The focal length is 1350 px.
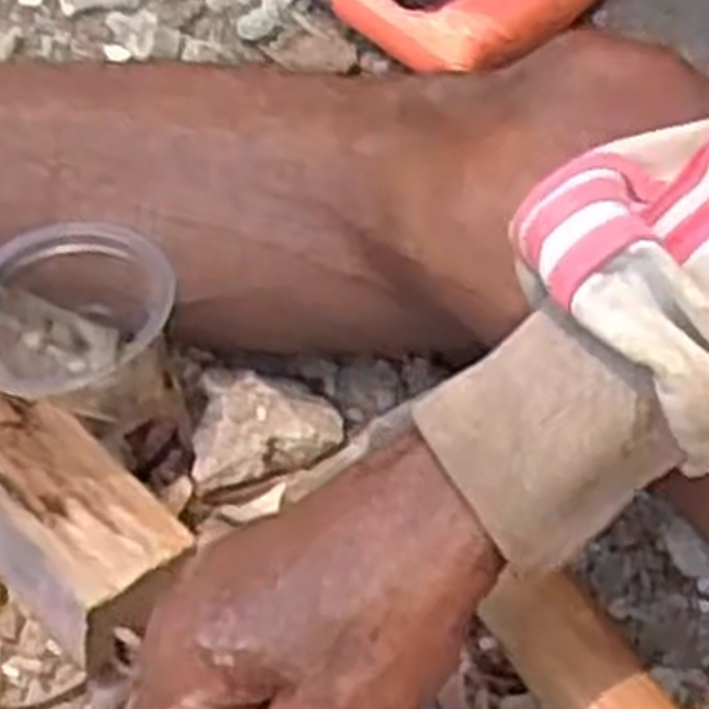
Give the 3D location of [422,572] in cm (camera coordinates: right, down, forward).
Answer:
(1.7, 5.4, 34.3)

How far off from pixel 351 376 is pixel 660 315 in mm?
219

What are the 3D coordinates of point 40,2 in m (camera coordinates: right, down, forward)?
(-0.141, -0.158, 0.605)

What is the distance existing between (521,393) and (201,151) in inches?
7.29

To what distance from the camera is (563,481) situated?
343mm

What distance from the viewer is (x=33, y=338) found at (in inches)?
21.45

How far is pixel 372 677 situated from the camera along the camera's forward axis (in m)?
0.352

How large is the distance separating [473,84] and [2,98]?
17.6 centimetres

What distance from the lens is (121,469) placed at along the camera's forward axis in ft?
1.589

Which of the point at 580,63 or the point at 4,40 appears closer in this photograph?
the point at 580,63

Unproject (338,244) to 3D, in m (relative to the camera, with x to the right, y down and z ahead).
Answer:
(-0.005, -0.038, 0.463)

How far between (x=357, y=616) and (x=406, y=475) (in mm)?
37

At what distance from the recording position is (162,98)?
487 mm

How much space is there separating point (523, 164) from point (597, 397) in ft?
0.346

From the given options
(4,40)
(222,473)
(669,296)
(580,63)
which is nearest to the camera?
(669,296)

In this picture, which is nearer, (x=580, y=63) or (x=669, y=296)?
(x=669, y=296)

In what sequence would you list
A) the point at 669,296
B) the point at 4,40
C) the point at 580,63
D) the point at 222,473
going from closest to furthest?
1. the point at 669,296
2. the point at 580,63
3. the point at 222,473
4. the point at 4,40

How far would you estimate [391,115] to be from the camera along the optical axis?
0.462 m

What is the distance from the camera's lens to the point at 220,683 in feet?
1.201

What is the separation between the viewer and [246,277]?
0.477 m

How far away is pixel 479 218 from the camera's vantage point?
1.379ft
